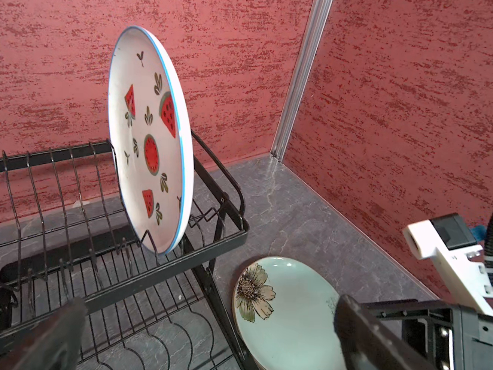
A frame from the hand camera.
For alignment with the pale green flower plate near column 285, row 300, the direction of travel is right.
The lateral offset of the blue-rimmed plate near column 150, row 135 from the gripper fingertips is 5.6 cm left.
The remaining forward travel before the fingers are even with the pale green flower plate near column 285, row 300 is 23.8 cm.
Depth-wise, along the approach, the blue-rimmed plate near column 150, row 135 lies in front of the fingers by 18.0 cm.
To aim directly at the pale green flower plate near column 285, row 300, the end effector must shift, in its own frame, down.
